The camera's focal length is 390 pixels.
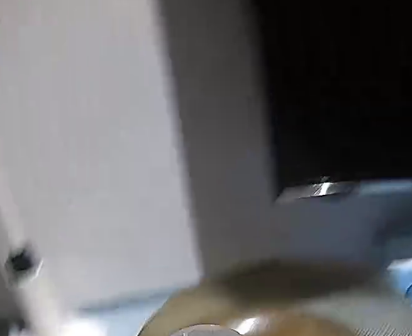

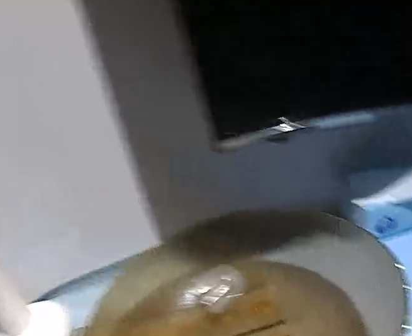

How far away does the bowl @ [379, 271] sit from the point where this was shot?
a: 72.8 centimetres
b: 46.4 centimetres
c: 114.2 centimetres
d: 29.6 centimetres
d
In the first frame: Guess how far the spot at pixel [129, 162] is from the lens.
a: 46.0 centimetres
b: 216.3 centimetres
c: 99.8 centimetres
a
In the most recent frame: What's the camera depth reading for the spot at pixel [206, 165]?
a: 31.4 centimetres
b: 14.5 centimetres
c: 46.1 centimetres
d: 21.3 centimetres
c
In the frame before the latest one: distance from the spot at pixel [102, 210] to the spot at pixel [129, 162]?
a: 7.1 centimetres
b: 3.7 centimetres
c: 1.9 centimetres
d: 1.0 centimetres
a
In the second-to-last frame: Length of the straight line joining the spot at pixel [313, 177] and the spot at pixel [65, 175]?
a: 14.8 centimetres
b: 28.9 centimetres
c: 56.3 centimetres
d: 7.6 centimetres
b
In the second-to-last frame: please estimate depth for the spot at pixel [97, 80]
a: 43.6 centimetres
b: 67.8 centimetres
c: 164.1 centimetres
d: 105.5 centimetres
a
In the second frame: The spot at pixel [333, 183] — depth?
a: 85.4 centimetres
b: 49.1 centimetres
b
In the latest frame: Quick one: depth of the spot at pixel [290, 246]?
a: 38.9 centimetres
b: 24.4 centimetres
a
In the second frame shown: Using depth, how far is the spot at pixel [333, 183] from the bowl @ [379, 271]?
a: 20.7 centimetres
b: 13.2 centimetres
a
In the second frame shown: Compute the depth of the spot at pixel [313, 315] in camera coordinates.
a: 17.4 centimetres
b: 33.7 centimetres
b
